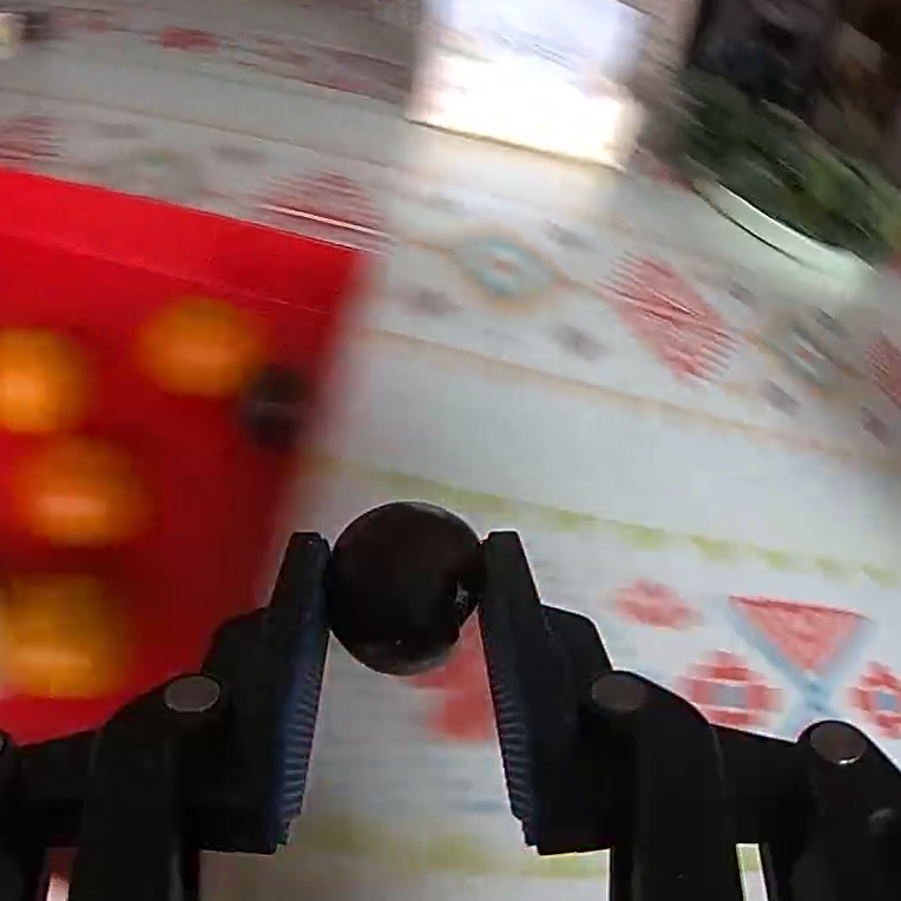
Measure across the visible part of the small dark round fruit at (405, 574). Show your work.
True size ≈ 3.0 cm
Opposite edges: (405, 501), (405, 676)
Size in pixels = 676 - 501 = 175 px
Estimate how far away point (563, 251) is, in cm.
38.0
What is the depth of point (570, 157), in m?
0.466
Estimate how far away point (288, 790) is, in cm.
7.1
